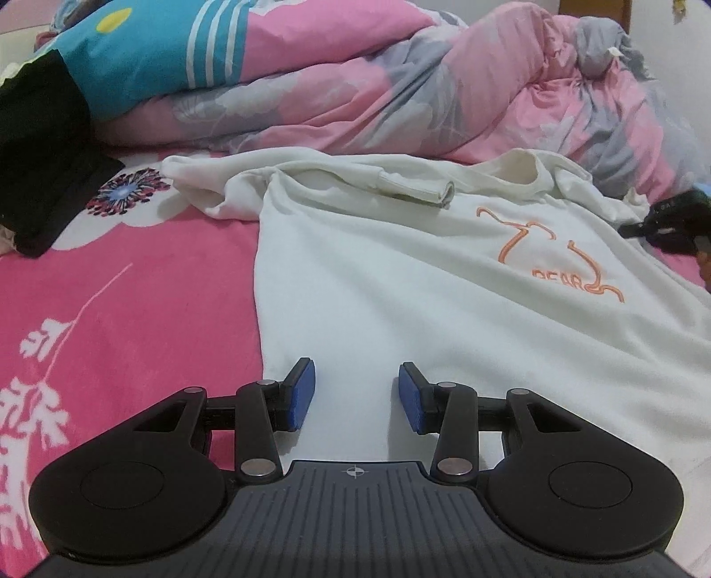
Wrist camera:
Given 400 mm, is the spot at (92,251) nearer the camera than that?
yes
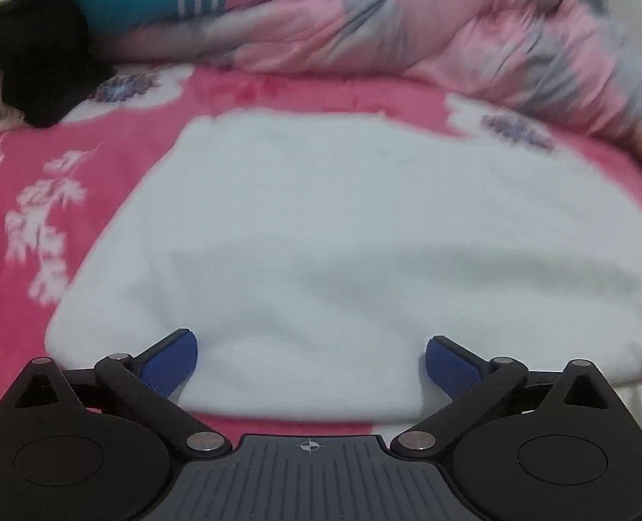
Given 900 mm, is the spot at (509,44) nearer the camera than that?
yes
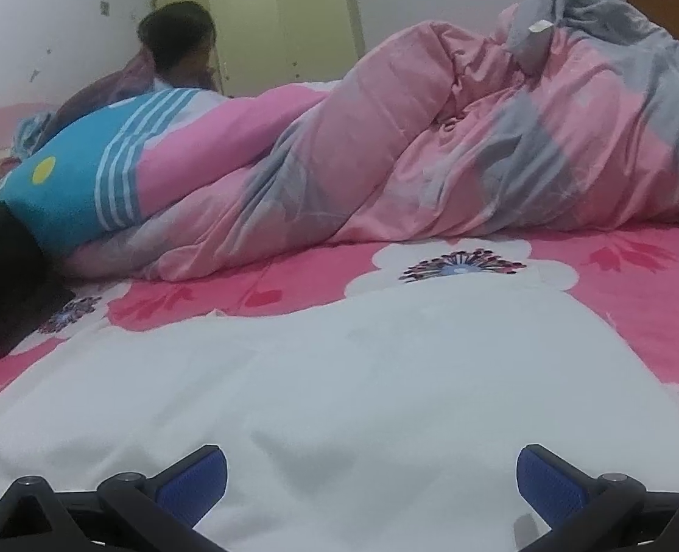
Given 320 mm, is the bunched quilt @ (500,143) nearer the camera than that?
no
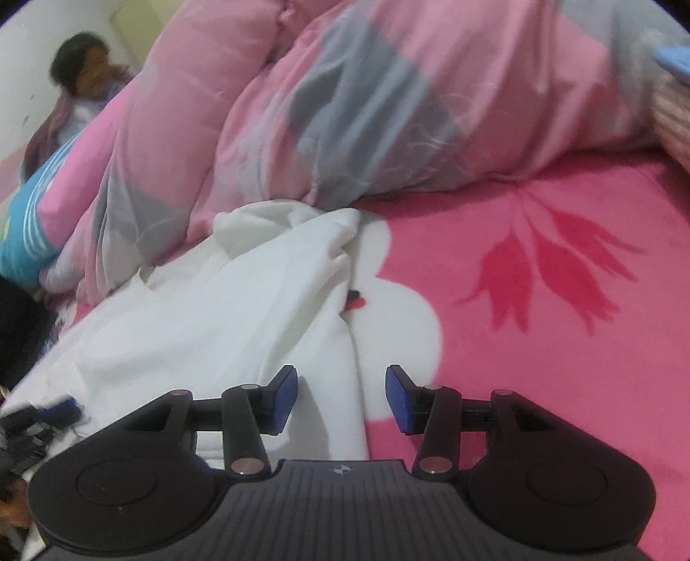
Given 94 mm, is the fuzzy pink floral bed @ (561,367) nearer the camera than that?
no
